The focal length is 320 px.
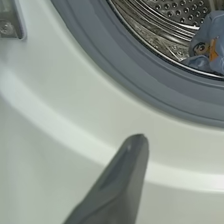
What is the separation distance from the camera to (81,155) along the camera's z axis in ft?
1.030

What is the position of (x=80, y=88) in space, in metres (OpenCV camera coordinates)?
(-0.024, -0.019, 0.284)

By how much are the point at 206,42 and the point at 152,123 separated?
130 millimetres

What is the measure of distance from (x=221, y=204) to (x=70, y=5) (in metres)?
0.248

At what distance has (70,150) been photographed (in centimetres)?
31.1

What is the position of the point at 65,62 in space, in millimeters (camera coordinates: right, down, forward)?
(-34, -38, 270)

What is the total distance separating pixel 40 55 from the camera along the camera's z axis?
268mm

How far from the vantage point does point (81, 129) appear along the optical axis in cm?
30.9

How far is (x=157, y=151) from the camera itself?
0.322 metres

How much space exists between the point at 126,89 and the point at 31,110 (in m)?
0.077

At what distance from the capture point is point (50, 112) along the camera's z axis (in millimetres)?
299

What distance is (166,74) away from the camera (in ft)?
0.966

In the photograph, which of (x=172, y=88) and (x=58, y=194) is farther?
(x=58, y=194)

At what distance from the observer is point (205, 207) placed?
1.132ft

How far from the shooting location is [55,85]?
284mm

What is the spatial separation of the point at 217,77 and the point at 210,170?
97 mm

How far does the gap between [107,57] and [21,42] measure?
61 millimetres

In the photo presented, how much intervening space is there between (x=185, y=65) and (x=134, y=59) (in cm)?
9.0

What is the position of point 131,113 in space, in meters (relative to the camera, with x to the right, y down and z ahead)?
(0.017, 0.002, 0.295)
